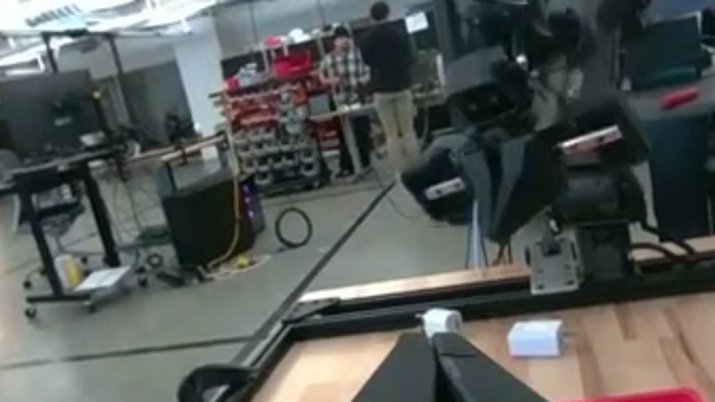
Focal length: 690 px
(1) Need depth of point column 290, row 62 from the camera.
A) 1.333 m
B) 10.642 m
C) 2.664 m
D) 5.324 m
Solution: D
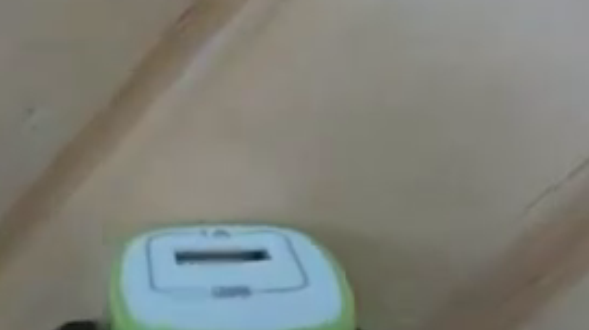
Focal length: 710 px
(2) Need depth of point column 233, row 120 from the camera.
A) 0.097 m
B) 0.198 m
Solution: A
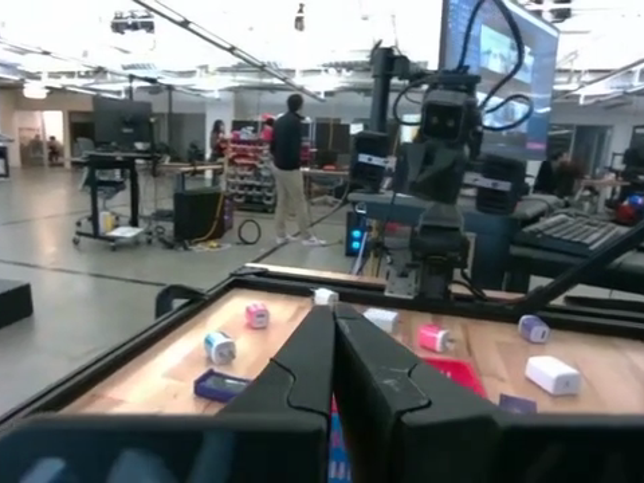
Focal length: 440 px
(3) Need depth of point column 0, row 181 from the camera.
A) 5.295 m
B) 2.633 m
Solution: A
